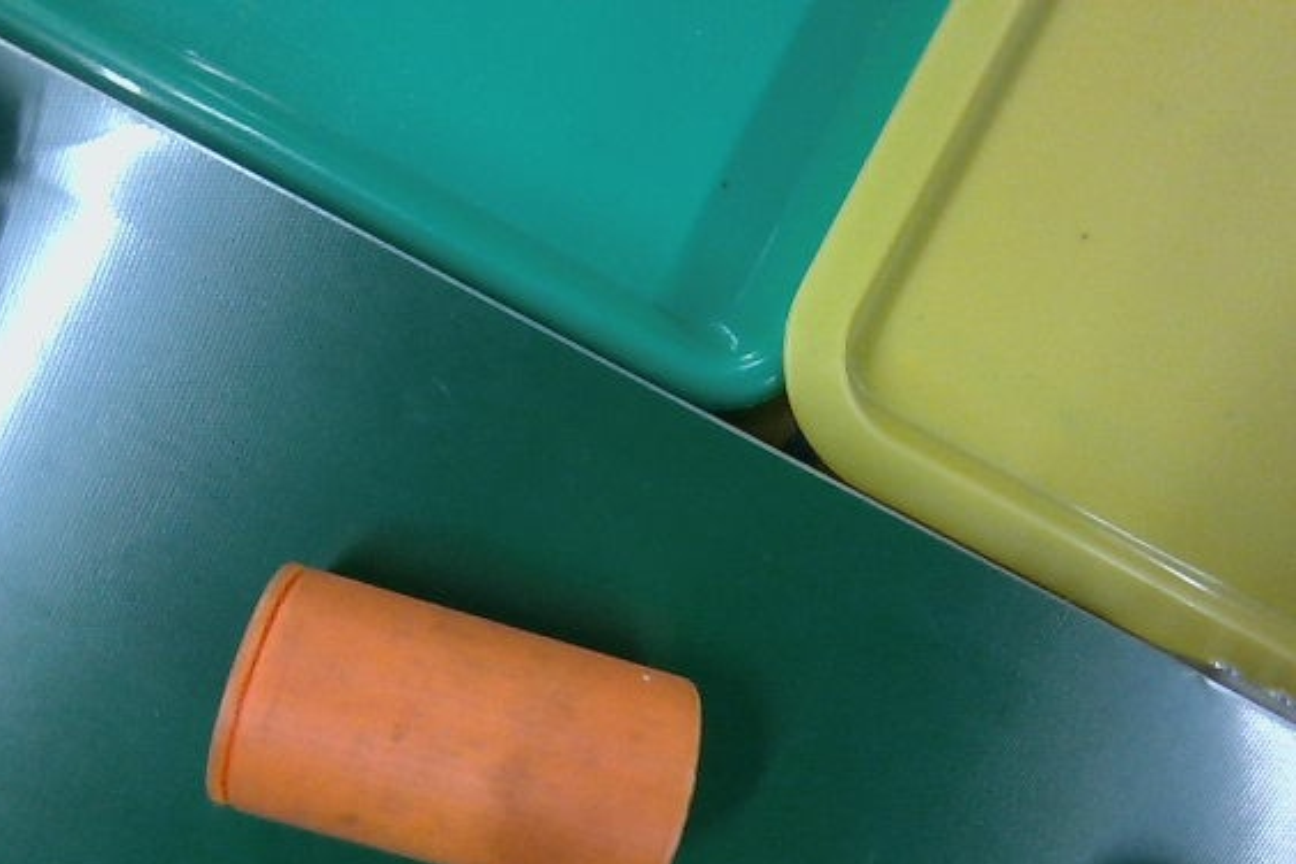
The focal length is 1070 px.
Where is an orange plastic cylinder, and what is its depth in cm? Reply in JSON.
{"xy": [389, 722], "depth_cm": 18.1}
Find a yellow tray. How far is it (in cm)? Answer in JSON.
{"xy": [1044, 334], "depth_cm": 27.9}
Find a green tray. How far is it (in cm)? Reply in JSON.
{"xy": [630, 171], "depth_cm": 27.1}
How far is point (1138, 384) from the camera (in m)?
0.282
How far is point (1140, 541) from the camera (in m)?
0.288
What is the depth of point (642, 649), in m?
0.218
